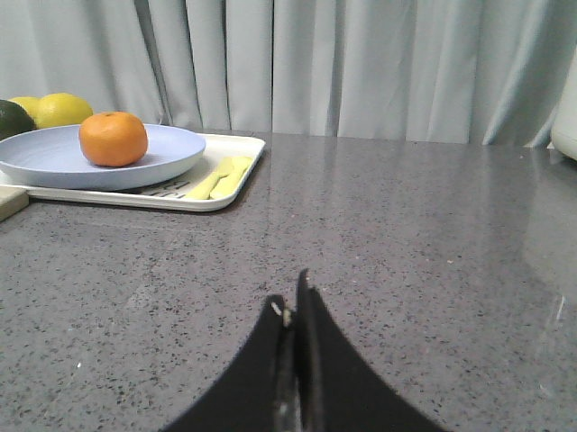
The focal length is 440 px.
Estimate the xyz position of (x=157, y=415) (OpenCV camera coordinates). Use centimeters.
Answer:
(-5.9, 9.6, 20.5)

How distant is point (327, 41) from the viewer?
68.8 centimetres

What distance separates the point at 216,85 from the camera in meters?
0.739

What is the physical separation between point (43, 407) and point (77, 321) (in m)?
0.063

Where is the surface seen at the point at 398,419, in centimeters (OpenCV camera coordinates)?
(1.6, 3.0, 6.2)

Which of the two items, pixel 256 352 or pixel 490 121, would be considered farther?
pixel 490 121

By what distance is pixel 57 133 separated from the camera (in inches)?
22.40

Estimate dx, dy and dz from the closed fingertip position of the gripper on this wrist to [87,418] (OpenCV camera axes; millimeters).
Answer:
(-93, 64, 86)

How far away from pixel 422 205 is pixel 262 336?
404 mm

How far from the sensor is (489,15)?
0.648 meters

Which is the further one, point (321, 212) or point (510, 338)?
point (321, 212)

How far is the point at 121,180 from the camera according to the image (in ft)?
1.406

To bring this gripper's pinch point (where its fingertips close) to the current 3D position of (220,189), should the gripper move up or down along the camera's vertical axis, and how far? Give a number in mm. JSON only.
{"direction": "up", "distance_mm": 49}

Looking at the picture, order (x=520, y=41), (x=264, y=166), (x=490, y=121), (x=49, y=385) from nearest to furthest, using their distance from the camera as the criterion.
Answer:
(x=49, y=385) → (x=264, y=166) → (x=520, y=41) → (x=490, y=121)

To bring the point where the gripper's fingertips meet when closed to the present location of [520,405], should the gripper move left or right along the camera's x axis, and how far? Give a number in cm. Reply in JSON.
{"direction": "right", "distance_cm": 11.2}

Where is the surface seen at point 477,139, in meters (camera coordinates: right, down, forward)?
(0.316, -0.108, 0.736)

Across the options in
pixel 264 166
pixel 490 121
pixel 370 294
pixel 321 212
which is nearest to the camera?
pixel 370 294

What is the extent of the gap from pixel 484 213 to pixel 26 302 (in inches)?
16.00

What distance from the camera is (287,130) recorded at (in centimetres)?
76.0

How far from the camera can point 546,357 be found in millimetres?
253

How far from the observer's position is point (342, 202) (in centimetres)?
46.7

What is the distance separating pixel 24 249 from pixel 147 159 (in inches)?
9.02

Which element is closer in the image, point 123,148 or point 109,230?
point 109,230

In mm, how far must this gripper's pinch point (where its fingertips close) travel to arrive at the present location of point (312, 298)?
13

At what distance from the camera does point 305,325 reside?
94mm

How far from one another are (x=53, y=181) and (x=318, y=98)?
44.5 centimetres

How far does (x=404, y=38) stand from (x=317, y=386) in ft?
2.285
